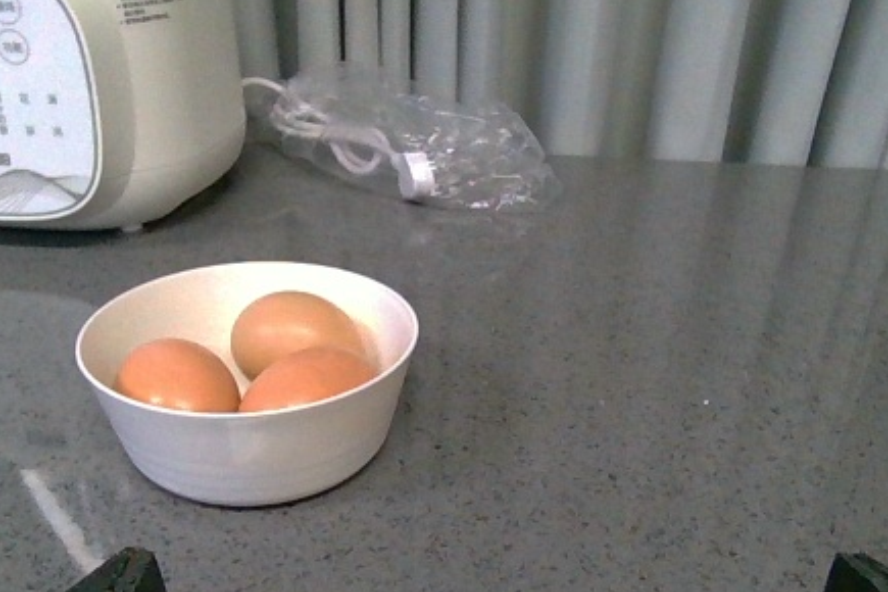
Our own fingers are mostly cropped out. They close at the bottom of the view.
Is moving up or moving down in the wrist cam view what aims the gripper at the white blender? Up.
Let me know if the egg near (x=172, y=372) or the bowl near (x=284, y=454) is nearer to the fingertips. The bowl.
After a 60 centimeters push forward along its pointing axis, is the end effector still shy of the white blender? No.
